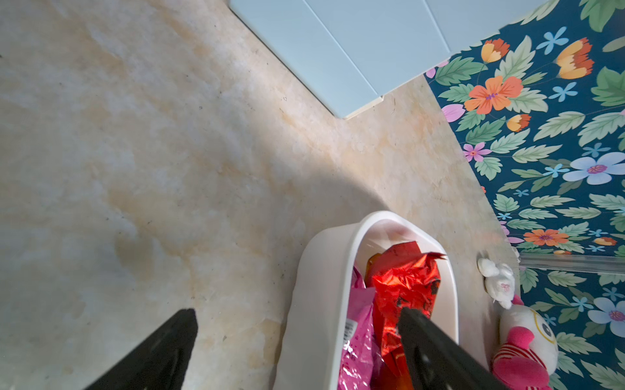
- Depth estimate for the box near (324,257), please.
(A) 26 millimeters
(B) 149 millimeters
(C) 46 millimeters
(D) 83 millimeters
- B
- Where does the blue cube sit relative to the end effector, in its frame, along all three axes?
(A) left by 37 millimeters; up by 108 millimeters; forward by 125 millimeters
(B) right by 37 millimeters; down by 108 millimeters; forward by 125 millimeters
(C) left by 37 millimeters; down by 108 millimeters; forward by 125 millimeters
(D) right by 37 millimeters; up by 108 millimeters; forward by 125 millimeters
- D
- Determine whether the gripper is lined up with the tea bags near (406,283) to a tolerance of 40 millimeters.
(A) No
(B) Yes
- A
